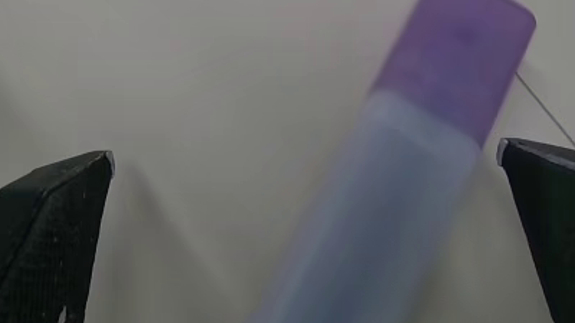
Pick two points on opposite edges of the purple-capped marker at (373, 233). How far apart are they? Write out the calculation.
Physical span ≈ 2.4 cm
Edges: (314, 203), (431, 263)
Span in pixels = √((431 − 314)² + (263 − 203)²) = 131 px
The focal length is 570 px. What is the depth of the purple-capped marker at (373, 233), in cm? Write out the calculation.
Distance = focal length × physical span / span in pixels = 570 × 2.4 / 131 = 10.4 cm
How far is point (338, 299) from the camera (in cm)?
9.6
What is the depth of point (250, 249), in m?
0.11
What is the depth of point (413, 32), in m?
0.12
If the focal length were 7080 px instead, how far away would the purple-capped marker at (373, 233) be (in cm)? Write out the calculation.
Distance = focal length × physical span / span in pixels = 7080 × 2.4 / 131 = 129.7 cm
